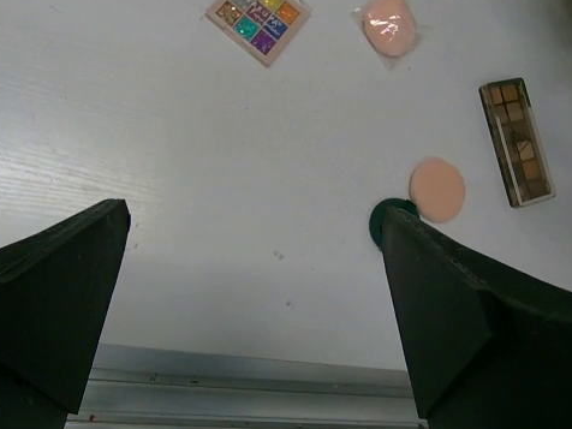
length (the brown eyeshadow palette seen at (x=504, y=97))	13 cm
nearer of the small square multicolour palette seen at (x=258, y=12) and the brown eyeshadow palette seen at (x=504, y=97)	the small square multicolour palette
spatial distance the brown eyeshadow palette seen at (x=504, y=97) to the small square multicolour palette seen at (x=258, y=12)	27 cm
